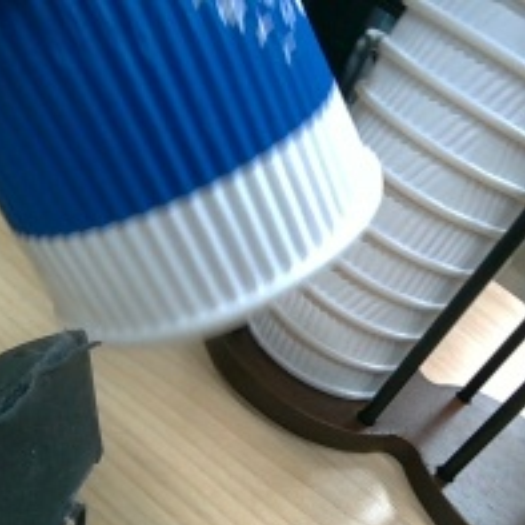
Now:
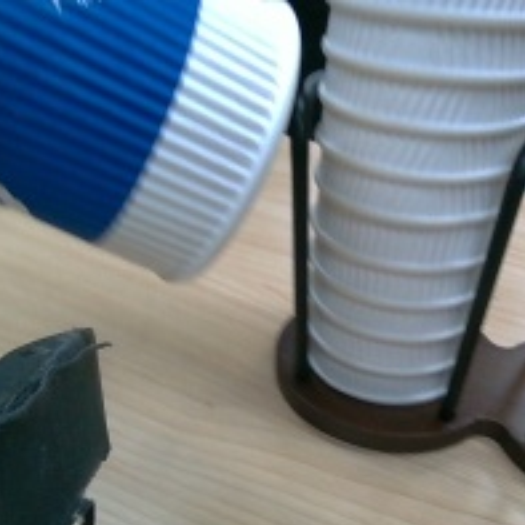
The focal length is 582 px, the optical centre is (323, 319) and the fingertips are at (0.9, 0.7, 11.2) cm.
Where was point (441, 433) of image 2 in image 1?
[357, 433]
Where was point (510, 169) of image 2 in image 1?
out of view
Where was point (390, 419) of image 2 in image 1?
[311, 402]
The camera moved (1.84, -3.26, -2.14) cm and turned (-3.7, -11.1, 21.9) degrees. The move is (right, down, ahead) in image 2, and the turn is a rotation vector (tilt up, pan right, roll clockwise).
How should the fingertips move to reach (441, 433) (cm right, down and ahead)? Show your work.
Same point in image 1: (357, 433)
Lens distortion: small
With the camera's turn undone = (357, 433) rotated by (3.7, 11.1, -21.9) degrees = (504, 356)
Shift in y = 356 − 433 = -77 px
Pixels from centre = 356 − 319 = 37 px
Depth = (focal length × move down − pixels from centre × move ahead) ÷ shift = (582 × (-3.26) − 37 × (-2.14)) ÷ (-77) = (-1897.32 − (-79.18)) ÷ (-77) = -1818.14 ÷ (-77) = 23.6 cm
Right of the camera = (x − centre x) × depth ÷ focal length = (441 − 323) × 23.6 ÷ 582 = 4.8 cm
Down from the camera = (y − centre y) × depth ÷ focal length = (433 − 319) × 23.6 ÷ 582 = 4.6 cm
From the fingertips = (right, down, depth) − fingertips = (4.8, 4.6, 23.6) − (0.9, 0.7, 11.2) = (3.9, 3.9, 12.4) cm
Between the fingers? no
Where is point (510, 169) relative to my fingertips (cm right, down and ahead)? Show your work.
Same point in image 1: out of view, so can't triangulate
Estimated depth ≈ 19.6 cm
Right of the camera = (x − centre x) × depth ÷ focal length = (510 − 323) × 19.6 ÷ 582 = 6.3 cm
Down from the camera = (y − centre y) × depth ÷ focal length = (169 − 319) × 19.6 ÷ 582 = -5.1 cm
From the fingertips = (right, down, depth) − fingertips = (6.3, -5.1, 19.6) − (0.9, 0.7, 11.2) = (5.4, -5.8, 8.4) cm
Between the fingers? no
